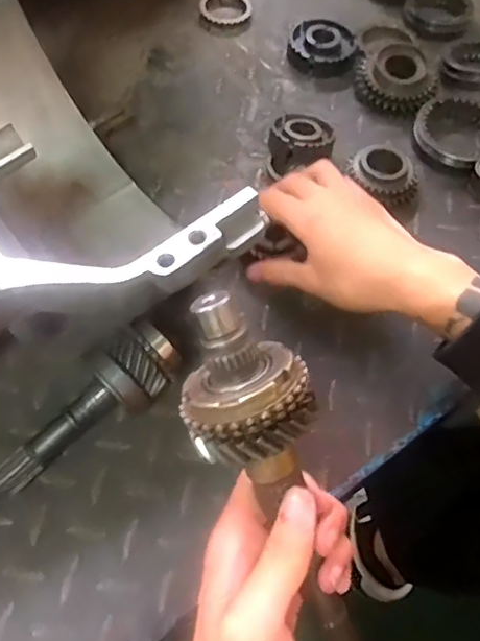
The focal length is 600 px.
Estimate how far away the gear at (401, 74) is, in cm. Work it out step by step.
Edges: (355, 78), (437, 78)
Actual size ≈ 7.7 cm
Size in pixels = 437 - 355 = 82 px
Distance from the camera = focal length * actual size / size in pixels = 600 * 7.7 / 82 = 56.3 cm
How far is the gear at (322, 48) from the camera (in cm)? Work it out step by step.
Edges: (286, 48), (359, 48)
Actual size ≈ 7.2 cm
Size in pixels = 359 - 286 = 73 px
Distance from the camera = focal length * actual size / size in pixels = 600 * 7.2 / 73 = 59.2 cm
